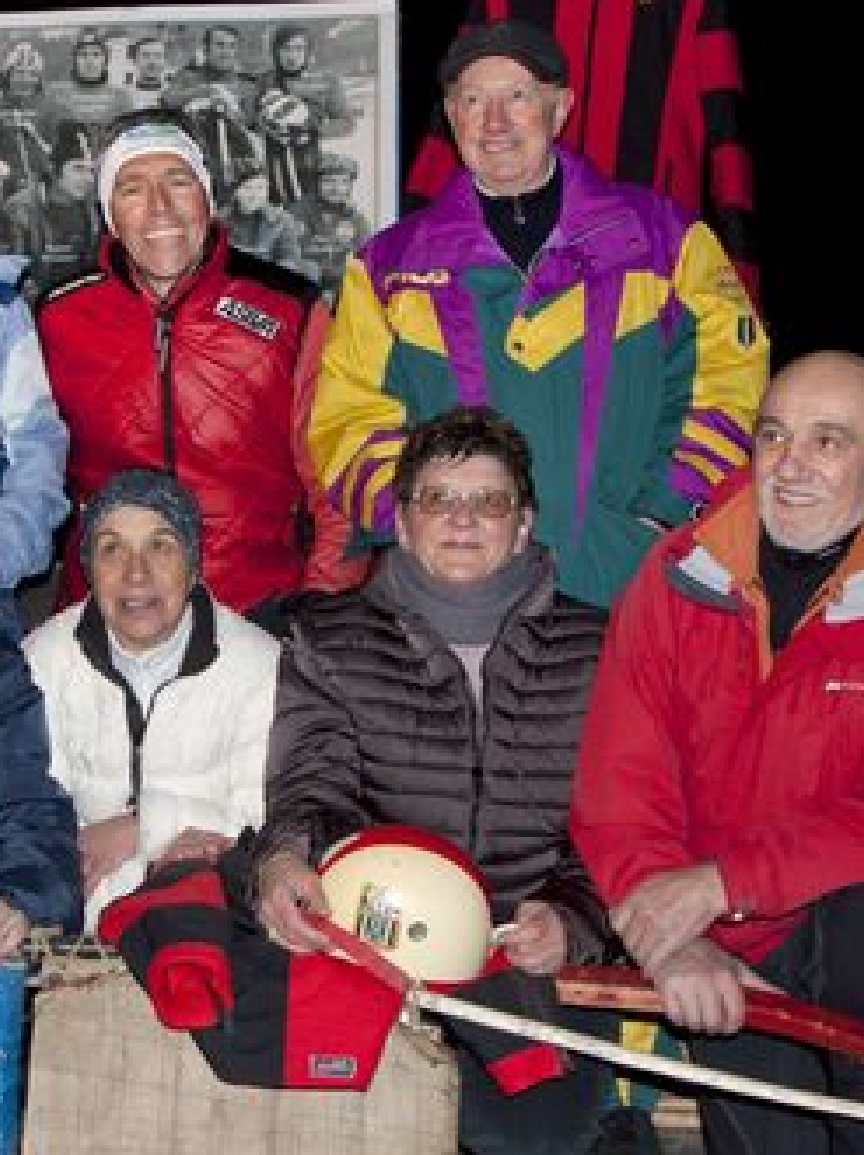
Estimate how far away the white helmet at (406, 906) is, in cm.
326.6
